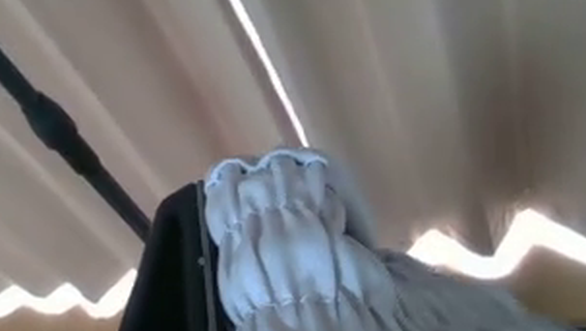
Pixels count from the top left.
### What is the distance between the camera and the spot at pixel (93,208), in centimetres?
118.0 cm.

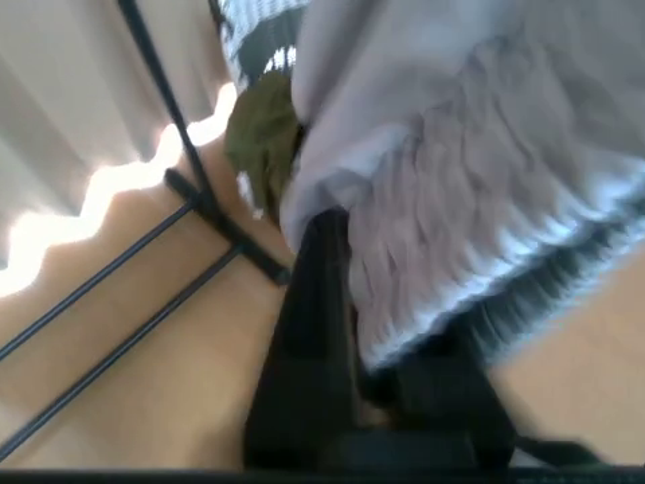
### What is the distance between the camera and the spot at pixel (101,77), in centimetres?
84.4 cm.

